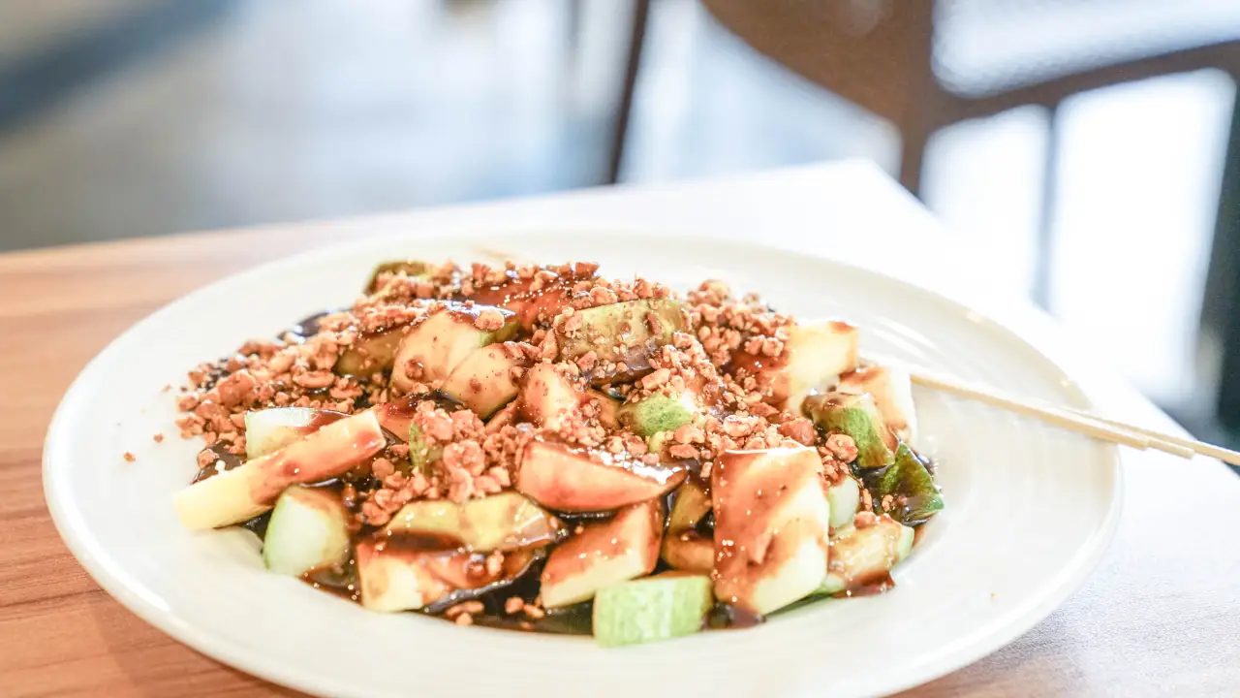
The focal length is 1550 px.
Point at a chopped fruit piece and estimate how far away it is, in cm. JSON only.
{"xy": [279, 475], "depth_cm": 36.4}
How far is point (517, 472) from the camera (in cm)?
35.9
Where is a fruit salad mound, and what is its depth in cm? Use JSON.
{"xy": [565, 454], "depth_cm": 35.9}
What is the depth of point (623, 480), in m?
0.359
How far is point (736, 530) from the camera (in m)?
0.350
